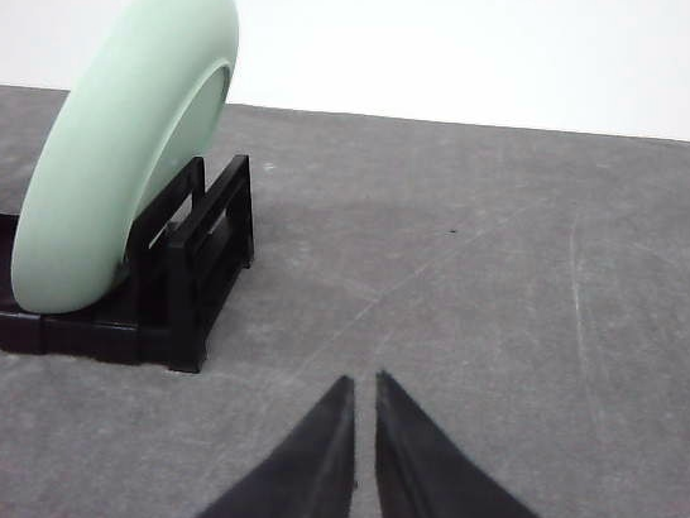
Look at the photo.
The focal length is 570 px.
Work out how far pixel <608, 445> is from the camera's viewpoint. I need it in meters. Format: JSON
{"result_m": 0.276}
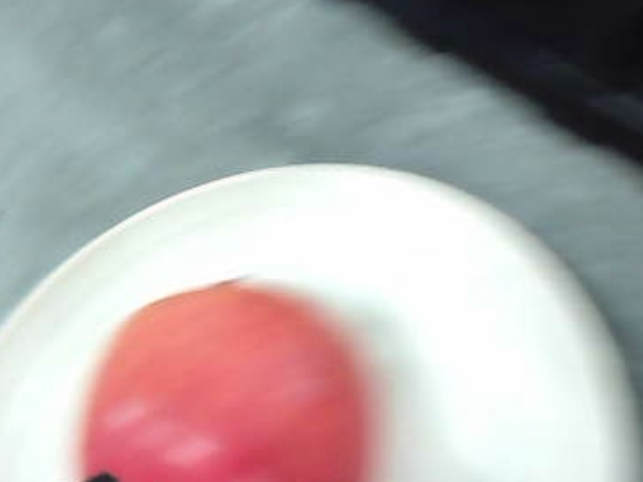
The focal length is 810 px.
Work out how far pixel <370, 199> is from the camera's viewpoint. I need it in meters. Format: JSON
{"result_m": 0.259}
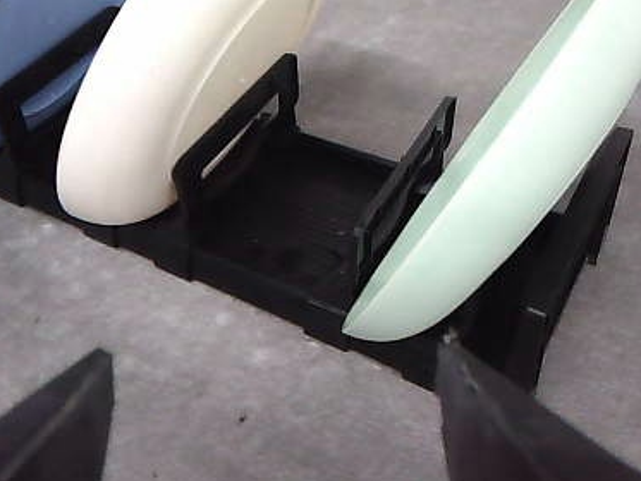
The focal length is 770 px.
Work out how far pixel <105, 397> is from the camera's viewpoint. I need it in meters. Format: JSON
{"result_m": 0.117}
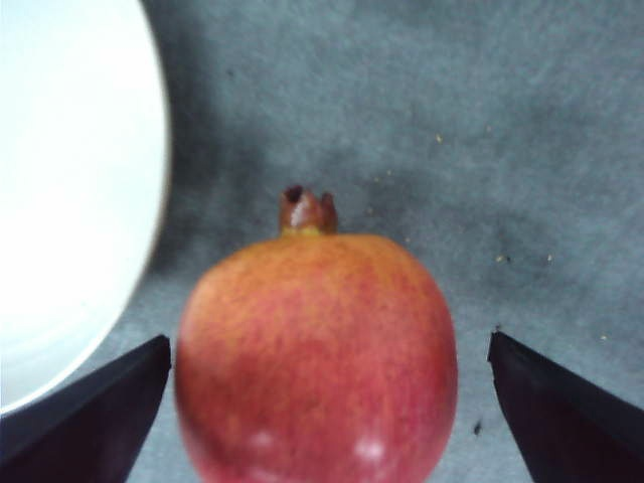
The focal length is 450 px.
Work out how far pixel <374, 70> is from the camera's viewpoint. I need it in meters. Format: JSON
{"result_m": 0.152}
